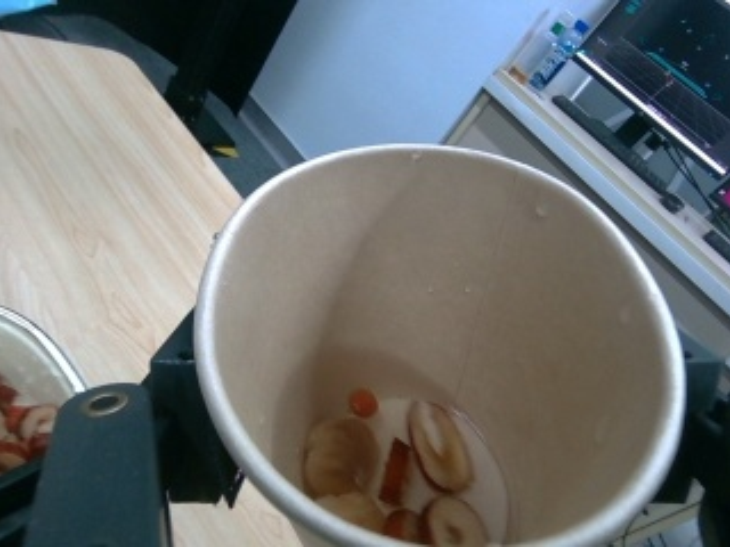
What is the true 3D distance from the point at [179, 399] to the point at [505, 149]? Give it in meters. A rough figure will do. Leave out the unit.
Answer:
1.44
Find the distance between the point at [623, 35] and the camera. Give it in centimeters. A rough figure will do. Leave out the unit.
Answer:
153
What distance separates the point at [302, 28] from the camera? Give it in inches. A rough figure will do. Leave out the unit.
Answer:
66
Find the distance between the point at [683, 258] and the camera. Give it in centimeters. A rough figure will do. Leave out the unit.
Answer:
114
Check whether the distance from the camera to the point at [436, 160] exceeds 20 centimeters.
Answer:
No.
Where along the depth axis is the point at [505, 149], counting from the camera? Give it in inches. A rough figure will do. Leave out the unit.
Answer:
55
